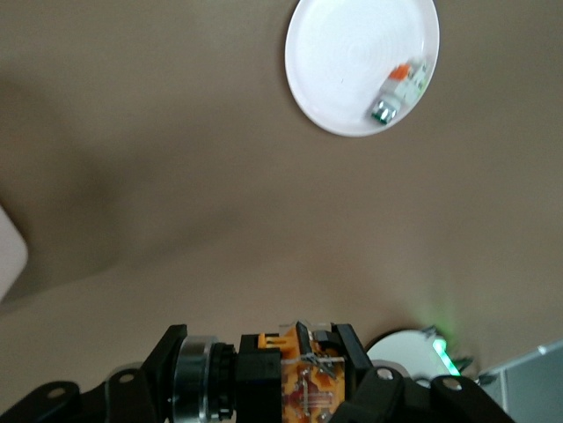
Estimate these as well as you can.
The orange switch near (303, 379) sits 5.0 inches from the camera.
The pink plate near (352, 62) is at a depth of 15.9 inches.
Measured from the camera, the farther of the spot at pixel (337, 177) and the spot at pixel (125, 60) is the spot at pixel (337, 177).
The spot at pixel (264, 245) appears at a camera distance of 19.1 inches.
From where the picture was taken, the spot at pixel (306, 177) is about 17.9 inches away.
